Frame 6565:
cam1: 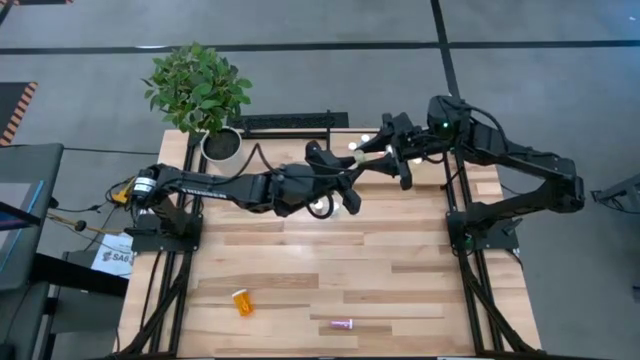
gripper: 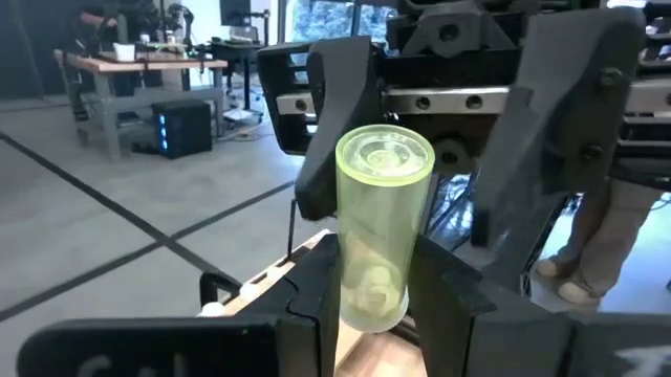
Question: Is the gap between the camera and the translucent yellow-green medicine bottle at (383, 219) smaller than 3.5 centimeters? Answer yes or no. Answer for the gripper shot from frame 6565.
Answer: No.

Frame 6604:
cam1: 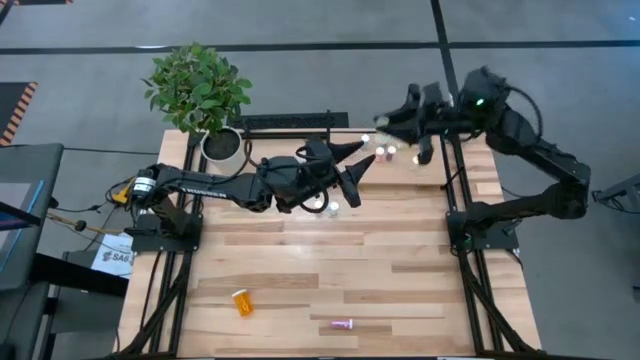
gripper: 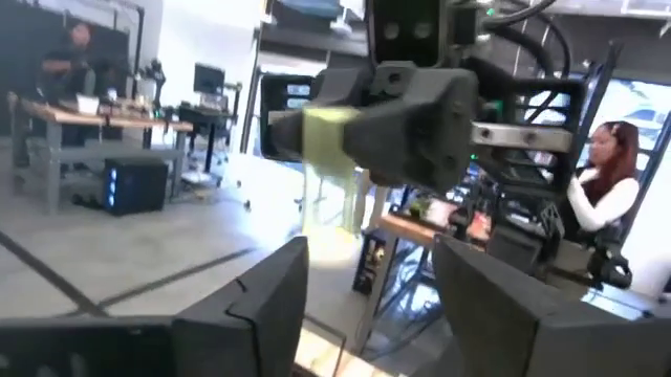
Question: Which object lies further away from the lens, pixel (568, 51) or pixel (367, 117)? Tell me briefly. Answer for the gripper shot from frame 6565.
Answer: Pixel (367, 117) is farther.

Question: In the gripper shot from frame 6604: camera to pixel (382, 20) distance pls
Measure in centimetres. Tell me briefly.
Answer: Roughly 19.6 centimeters from the viewpoint.

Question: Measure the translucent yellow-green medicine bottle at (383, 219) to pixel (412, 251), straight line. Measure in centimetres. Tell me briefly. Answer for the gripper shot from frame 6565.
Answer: Straight line: 1.8 centimeters.

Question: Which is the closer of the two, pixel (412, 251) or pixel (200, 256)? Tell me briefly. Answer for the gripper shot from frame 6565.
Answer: It looks like pixel (412, 251) is nearer.

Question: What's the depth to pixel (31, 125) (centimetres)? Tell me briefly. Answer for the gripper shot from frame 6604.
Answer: 294.5 centimeters from the camera.

